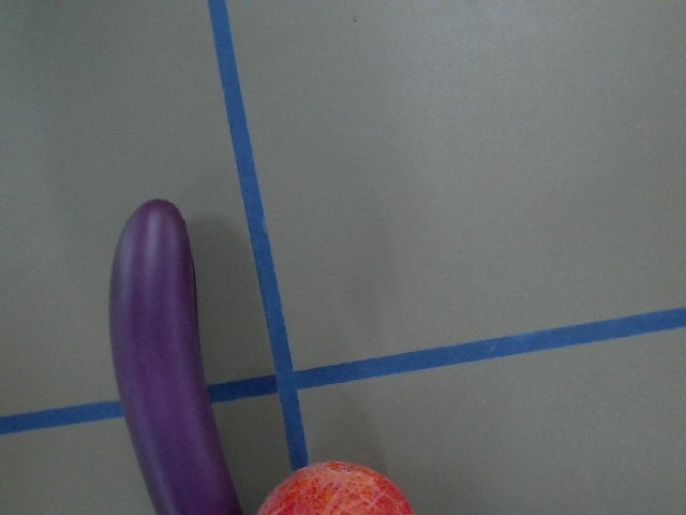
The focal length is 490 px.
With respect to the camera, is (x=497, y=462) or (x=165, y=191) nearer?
(x=497, y=462)

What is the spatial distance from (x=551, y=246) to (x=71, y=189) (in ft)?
0.877

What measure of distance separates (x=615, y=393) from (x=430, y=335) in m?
0.098

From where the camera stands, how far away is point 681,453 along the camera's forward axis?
0.248 meters

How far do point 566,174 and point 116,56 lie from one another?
10.17 inches

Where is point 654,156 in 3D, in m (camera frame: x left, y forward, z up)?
(-0.160, 0.254, 0.051)

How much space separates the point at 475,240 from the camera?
0.856 feet

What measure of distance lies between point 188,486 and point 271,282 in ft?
0.352

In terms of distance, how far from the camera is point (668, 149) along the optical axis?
0.830ft

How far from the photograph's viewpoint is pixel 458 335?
0.260 metres

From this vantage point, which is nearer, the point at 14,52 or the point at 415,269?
the point at 415,269

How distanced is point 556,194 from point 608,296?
0.192 feet

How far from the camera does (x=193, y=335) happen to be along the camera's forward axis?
25.0 cm

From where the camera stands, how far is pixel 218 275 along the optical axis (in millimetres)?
273

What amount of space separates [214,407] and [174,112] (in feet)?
0.545

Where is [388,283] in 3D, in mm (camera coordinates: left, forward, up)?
(-24, 264, -15)

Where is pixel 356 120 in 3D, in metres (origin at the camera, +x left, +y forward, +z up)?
(-0.007, 0.269, 0.073)

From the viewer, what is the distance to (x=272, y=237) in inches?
10.68

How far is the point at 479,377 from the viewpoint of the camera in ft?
0.847

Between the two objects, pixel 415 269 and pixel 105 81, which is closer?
pixel 415 269

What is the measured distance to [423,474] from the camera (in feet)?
0.850
